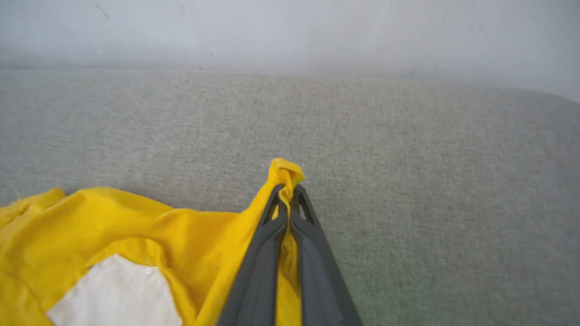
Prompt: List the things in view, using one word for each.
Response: Gripper, cloth, upholstery, wall

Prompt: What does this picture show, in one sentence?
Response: A gripper holds up a fold of yellow and white cloth in front of a grey fabric surface.

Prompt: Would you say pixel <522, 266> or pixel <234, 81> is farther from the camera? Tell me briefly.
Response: It would be pixel <234, 81>.

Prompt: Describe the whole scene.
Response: A dark gripper is pinching a piece of yellow fabric that has a white patch on it. Behind it is a grey, fabric-textured surface. A pale wall runs along the top of the view.

